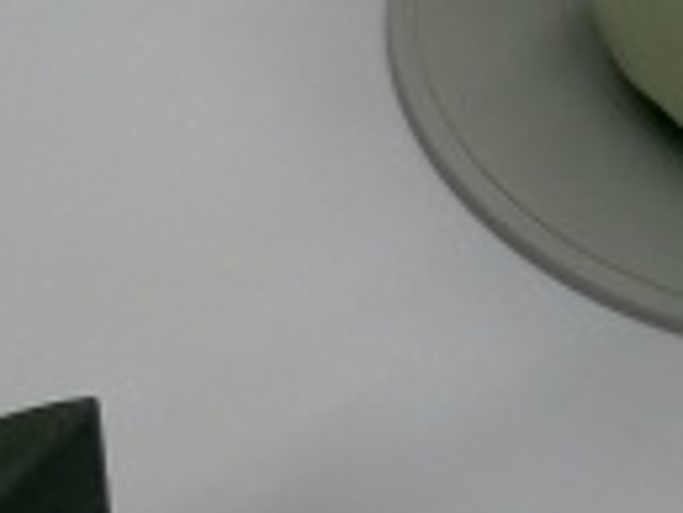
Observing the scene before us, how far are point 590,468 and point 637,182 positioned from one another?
6.1 cm

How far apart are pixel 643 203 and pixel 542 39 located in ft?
0.15

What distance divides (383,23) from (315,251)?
62 mm

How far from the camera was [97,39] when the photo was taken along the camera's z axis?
253 mm

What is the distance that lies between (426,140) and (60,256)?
0.239ft

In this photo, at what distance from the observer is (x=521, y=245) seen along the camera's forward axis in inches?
8.59

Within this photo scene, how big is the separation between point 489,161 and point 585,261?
2.9 centimetres

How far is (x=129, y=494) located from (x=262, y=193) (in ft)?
0.21

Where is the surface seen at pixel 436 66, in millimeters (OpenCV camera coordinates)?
(21, -39, 242)

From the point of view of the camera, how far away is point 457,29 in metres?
0.25

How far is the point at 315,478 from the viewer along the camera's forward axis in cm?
19.4

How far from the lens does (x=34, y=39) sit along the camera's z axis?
0.25 meters

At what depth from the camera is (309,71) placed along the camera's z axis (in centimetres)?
24.8

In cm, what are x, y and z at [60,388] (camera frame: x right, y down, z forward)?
(-4.7, 2.3, 20.5)

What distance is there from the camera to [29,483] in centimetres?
8.2

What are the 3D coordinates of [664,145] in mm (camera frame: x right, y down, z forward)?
(65, -22, 229)

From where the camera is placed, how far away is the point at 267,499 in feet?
0.63

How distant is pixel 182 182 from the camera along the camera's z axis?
231 millimetres
